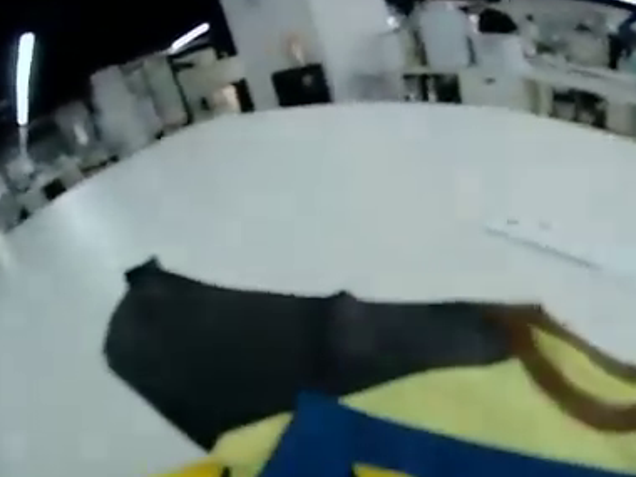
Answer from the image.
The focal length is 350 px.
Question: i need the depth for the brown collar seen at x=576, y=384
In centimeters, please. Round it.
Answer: Roughly 15cm from the viewpoint.

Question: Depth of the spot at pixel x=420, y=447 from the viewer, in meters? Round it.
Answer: Maybe 0.15m.

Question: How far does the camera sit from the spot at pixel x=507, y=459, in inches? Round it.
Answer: 5in or so.

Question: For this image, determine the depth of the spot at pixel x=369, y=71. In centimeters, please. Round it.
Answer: It's 254cm away.

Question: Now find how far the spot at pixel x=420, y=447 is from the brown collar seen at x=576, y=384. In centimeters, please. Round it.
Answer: Roughly 11cm.

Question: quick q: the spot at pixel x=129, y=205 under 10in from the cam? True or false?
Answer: False.

